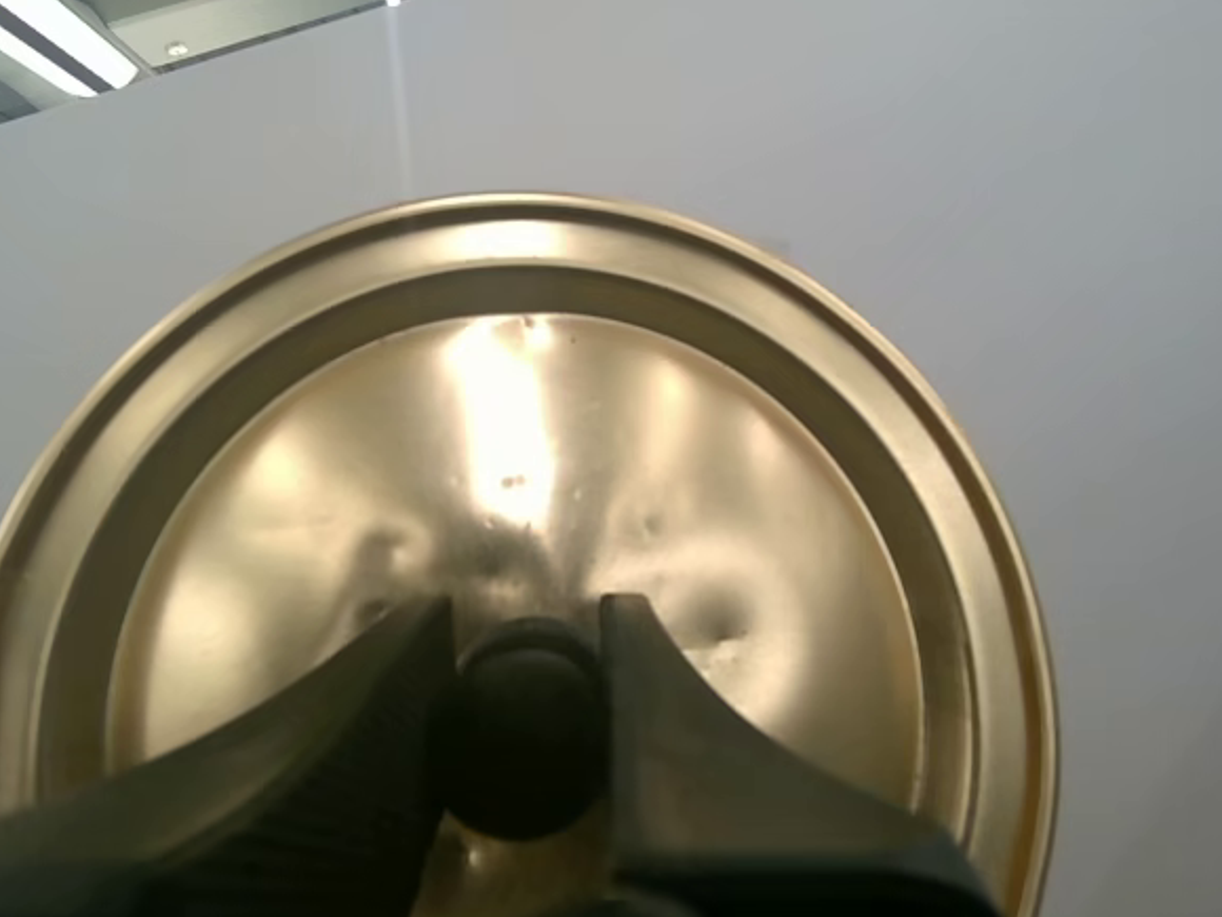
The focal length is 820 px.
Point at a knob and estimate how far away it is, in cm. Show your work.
Position in the image: (525, 734)
Opposite edges: (519, 620), (519, 840)
Apparent size = 840 - 620 = 220 px
Actual size ≈ 2.9 cm
Depth = focal length * actual size / apparent size = 820 * 2.9 / 220 = 10.8 cm
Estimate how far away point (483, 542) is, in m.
0.141
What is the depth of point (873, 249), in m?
0.350
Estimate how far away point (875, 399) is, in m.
0.139
